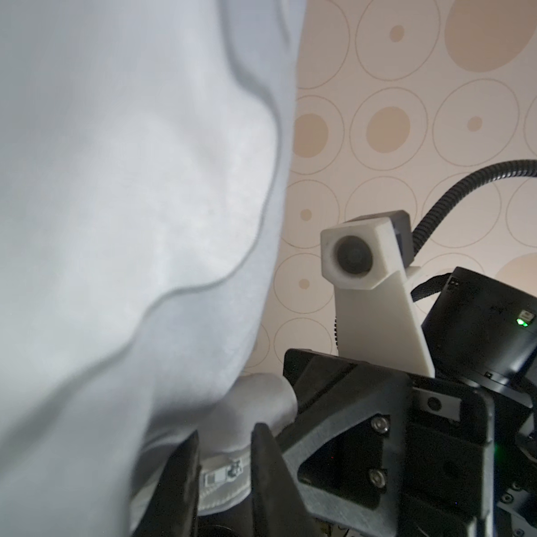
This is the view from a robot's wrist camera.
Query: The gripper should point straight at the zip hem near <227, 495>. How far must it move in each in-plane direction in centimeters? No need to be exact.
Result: Right: 0cm, down: 3cm
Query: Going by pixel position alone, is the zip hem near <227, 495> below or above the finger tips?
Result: Below
